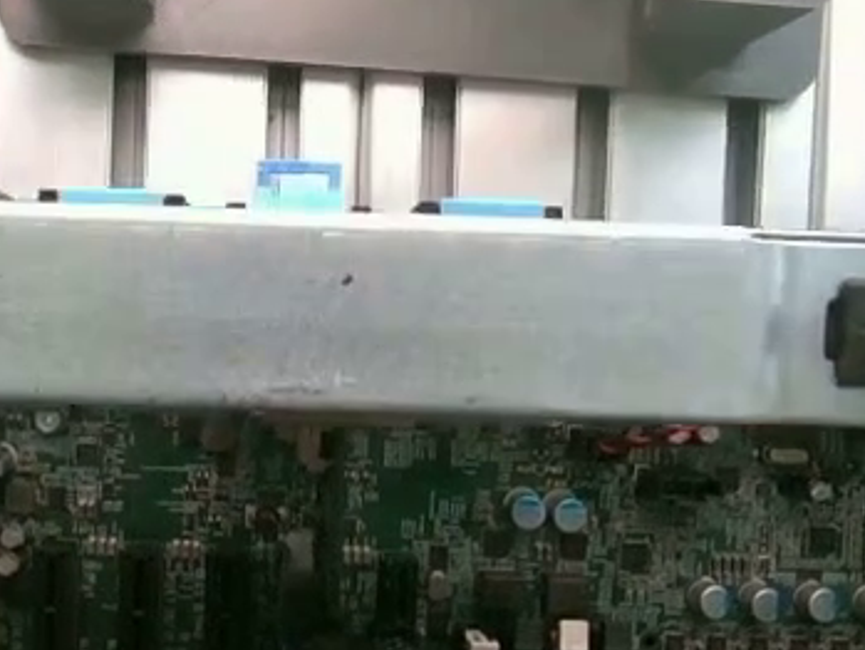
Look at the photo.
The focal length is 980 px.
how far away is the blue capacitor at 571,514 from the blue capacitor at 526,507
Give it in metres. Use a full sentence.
The actual distance between the blue capacitor at 526,507 and the blue capacitor at 571,514 is close to 0.010 meters.

